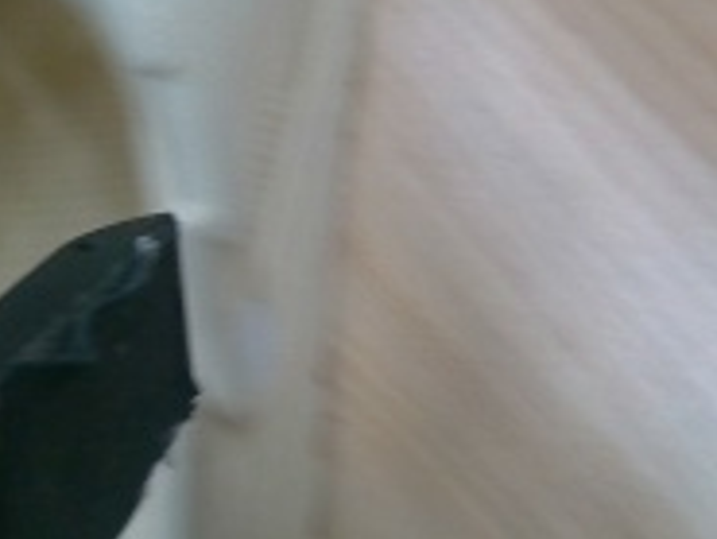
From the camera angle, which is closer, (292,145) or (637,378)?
(637,378)

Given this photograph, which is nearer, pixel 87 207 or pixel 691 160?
pixel 691 160

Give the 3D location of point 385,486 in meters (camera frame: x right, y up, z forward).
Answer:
(0.007, -0.048, 0.191)

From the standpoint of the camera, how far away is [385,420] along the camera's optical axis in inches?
7.68

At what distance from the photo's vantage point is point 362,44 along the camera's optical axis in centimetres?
22.6

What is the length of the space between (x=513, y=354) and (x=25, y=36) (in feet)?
0.481

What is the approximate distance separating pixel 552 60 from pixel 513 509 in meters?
0.112

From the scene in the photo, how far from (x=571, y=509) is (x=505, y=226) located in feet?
0.218

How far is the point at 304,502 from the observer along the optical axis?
194 mm

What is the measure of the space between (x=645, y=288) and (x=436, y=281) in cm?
4.9

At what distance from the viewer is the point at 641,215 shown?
7.72 inches

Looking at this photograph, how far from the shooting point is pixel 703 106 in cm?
20.1

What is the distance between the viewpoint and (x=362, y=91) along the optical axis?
221 millimetres

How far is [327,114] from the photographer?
0.221 metres

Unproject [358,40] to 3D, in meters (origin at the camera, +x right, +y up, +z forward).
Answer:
(0.000, 0.062, 0.227)

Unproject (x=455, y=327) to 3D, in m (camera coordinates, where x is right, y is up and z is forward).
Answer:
(0.023, -0.013, 0.198)

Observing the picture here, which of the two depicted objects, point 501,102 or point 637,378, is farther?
point 501,102

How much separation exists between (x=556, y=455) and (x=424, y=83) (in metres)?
0.099

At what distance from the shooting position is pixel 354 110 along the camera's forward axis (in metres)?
0.220

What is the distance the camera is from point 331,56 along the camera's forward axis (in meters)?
0.227
